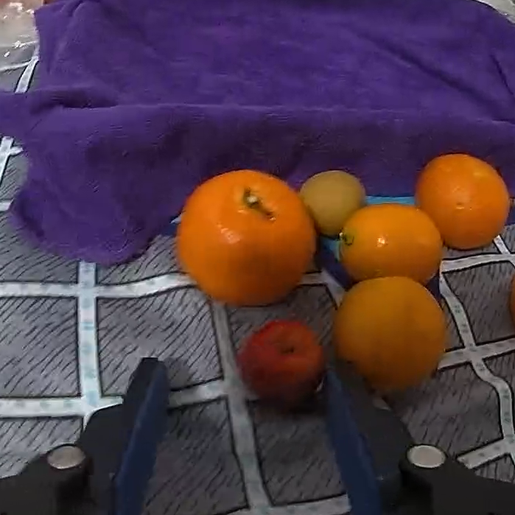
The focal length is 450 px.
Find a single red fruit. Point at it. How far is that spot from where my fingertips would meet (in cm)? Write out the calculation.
Where the fingertips would meet: at (244, 374), depth ~ 13.1 cm
Single red fruit: at (279, 356), depth ~ 11.5 cm
Ahead = object depth - fingertip depth = 11.5 - 13.1 = -1.6 cm
Right of the fingertips ~ 0.9 cm
Down from the fingertips ~ -0.9 cm
Total distance = sqrt(ahead**2 + right**2 + down**2) = sqrt((-1.6)**2 + 0.9**2 + (-0.9)**2) = 2.0 cm
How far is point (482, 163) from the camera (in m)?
0.16
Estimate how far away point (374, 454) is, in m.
0.08
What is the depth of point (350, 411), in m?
0.09
